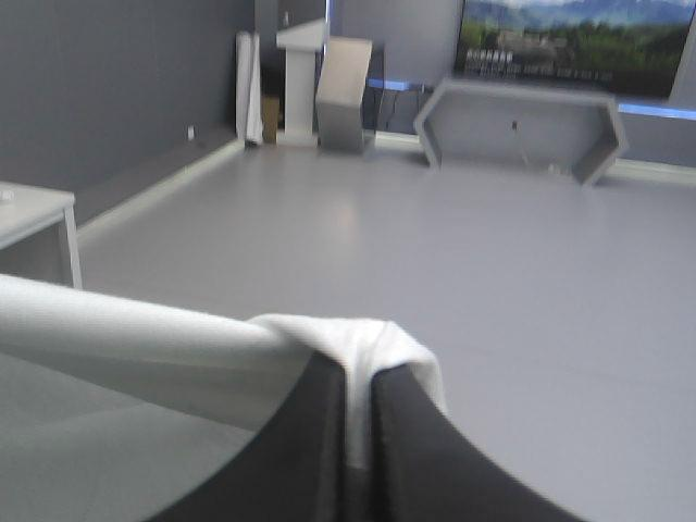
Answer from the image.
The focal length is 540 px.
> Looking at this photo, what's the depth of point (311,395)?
3.6 inches.
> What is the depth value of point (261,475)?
2.7 inches.
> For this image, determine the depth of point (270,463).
2.9 inches.
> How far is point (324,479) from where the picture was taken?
2.7 inches.
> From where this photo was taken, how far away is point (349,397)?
4.1 inches.
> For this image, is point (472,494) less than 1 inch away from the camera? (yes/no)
No.
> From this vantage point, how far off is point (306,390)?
3.7 inches.
